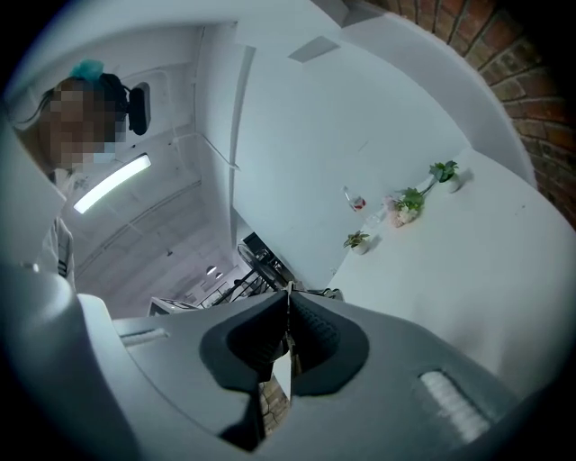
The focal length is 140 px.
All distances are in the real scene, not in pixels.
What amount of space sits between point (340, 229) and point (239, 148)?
1300 mm

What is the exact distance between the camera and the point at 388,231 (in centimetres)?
41.9

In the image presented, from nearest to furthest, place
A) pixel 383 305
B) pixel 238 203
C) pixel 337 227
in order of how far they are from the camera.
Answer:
pixel 383 305 < pixel 337 227 < pixel 238 203

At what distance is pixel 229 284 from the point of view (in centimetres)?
450.9

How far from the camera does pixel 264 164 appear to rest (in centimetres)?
121.1

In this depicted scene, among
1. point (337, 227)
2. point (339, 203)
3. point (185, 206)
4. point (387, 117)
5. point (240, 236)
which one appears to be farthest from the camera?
point (240, 236)

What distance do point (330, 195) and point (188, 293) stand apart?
6.138 meters

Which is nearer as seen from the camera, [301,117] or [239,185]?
[301,117]

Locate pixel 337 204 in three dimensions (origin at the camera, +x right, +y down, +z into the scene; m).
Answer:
(0.346, -0.150, 0.937)

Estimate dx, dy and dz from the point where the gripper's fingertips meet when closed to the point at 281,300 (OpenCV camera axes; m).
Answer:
(0.002, 0.002, -0.012)

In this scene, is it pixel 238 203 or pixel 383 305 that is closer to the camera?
pixel 383 305

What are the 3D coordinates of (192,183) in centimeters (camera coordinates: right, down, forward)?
(-227.7, -101.0, 277.0)

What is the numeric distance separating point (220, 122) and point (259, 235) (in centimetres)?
174.8

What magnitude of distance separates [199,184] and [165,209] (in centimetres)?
105.9

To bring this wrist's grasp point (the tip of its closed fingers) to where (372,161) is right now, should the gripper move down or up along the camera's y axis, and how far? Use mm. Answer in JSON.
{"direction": "up", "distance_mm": 390}

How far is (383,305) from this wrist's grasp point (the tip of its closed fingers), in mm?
245

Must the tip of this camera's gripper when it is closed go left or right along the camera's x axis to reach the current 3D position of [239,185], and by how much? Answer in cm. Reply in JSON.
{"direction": "left", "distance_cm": 66.8}

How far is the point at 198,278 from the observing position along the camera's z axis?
460.5 centimetres

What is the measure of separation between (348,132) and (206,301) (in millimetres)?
5887

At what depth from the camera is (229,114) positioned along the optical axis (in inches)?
40.25

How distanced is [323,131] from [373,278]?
0.788m

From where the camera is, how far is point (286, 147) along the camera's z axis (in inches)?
36.80

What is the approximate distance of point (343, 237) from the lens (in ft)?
3.493

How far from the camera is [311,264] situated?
1.671m

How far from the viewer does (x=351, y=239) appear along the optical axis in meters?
0.460

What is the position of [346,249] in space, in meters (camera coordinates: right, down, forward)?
(0.500, 0.205, 1.109)

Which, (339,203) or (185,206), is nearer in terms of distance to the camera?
(339,203)
